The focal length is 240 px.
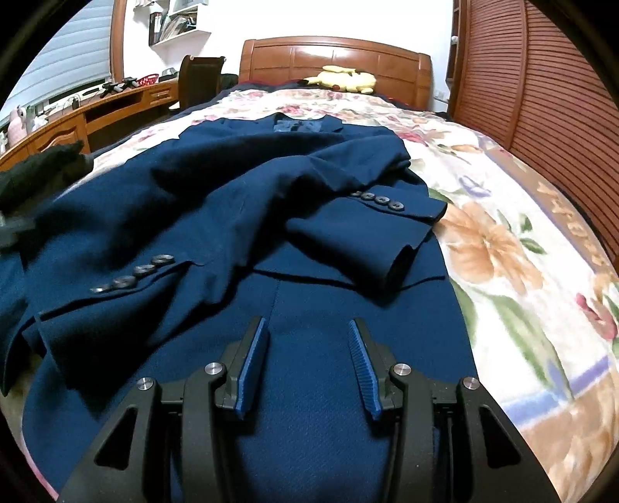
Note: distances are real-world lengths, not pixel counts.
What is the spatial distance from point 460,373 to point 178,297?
0.488 ft

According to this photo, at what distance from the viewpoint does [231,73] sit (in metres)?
1.327

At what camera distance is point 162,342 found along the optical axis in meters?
0.102

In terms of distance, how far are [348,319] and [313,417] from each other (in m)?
0.052

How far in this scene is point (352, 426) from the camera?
76 mm

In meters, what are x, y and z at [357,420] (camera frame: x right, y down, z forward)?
(0.019, 0.061, 0.078)

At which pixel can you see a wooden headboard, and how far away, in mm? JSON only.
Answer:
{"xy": [333, 54], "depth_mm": 1182}

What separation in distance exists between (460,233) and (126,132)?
1.772 m

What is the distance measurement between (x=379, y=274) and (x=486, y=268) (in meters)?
0.114

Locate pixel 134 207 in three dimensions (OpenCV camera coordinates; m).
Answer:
(-0.122, -0.037, 0.138)

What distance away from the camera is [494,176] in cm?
33.1

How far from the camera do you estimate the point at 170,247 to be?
0.149 metres

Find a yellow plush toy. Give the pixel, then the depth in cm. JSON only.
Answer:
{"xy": [341, 79], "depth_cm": 116.0}

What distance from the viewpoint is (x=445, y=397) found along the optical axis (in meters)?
0.061

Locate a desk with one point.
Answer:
[77,116]

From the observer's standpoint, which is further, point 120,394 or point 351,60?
point 351,60

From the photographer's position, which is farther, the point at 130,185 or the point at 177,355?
the point at 130,185

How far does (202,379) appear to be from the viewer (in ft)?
0.211

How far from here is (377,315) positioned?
120 mm

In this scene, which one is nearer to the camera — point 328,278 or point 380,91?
point 328,278
